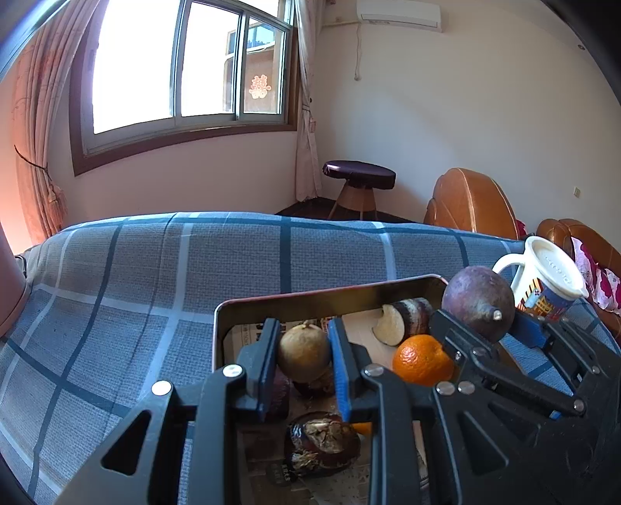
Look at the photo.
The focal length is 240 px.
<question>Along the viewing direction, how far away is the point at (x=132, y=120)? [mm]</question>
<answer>About 785 millimeters.</answer>
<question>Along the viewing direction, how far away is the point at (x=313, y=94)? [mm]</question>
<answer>About 1943 millimeters.</answer>
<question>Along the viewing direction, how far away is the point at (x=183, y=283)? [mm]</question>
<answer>About 212 millimeters.</answer>
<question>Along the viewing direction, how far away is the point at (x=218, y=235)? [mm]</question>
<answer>About 226 millimeters.</answer>
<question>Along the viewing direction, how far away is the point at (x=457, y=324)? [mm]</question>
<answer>About 105 millimeters.</answer>
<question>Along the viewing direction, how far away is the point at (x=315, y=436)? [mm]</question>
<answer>About 103 millimeters.</answer>
